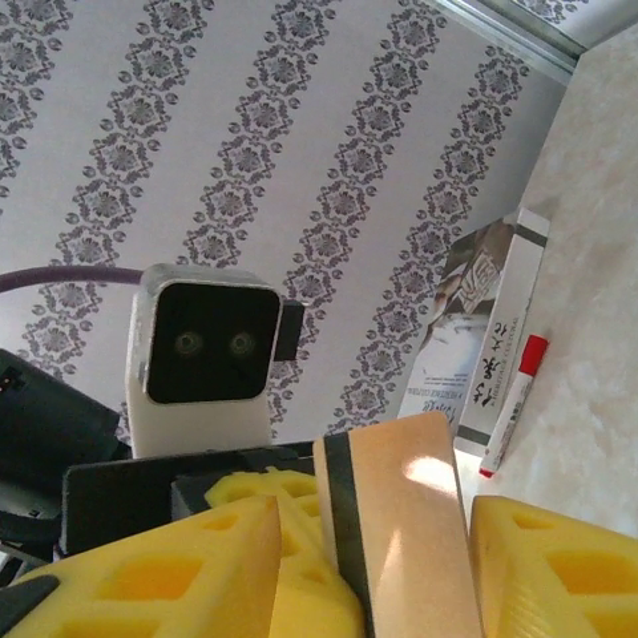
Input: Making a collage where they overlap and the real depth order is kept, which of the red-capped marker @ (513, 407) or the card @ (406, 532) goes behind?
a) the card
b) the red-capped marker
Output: b
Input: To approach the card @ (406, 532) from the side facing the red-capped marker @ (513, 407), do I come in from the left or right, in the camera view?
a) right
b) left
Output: a
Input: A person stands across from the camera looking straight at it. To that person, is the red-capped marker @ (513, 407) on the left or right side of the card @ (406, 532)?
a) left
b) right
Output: a
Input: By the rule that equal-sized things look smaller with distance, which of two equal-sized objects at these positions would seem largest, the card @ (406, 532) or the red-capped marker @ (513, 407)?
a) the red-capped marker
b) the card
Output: b
